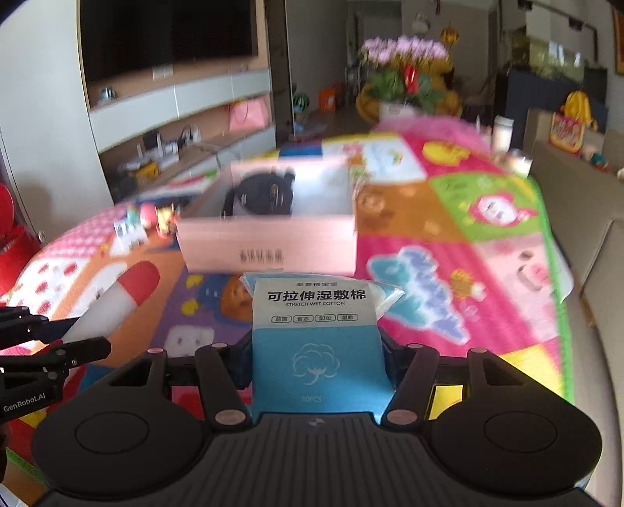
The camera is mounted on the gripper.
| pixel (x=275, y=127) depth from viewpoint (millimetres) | 2413 |
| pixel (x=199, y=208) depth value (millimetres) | 342 |
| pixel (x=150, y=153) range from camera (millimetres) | 1535 |
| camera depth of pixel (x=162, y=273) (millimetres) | 334 |
